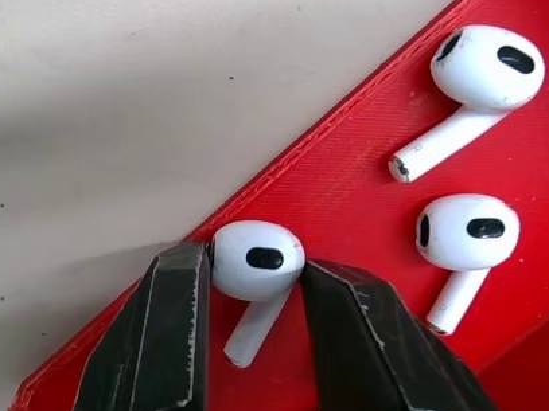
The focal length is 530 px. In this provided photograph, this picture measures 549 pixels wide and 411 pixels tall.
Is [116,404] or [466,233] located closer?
[116,404]

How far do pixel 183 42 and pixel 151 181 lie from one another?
0.084 ft

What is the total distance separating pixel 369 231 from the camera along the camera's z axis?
108 millimetres

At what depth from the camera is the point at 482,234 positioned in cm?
10.0

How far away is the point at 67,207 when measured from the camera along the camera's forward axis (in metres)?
0.095

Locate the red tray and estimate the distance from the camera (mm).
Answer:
[548, 114], 110 mm

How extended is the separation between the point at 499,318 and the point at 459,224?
33 mm

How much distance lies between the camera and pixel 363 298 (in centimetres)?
7.8

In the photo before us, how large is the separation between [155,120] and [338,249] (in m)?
0.044

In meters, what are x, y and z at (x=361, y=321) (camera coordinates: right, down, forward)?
(0.012, 0.016, 0.074)

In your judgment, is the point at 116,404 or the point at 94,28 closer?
the point at 116,404

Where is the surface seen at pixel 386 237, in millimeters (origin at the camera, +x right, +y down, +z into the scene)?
(22, 7, 109)

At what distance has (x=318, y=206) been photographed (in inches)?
4.11

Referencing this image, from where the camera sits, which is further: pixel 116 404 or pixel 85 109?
pixel 85 109

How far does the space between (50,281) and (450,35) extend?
87 mm

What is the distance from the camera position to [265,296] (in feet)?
0.330

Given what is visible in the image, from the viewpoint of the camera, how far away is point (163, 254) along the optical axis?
89 mm

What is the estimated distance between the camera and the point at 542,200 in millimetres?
116
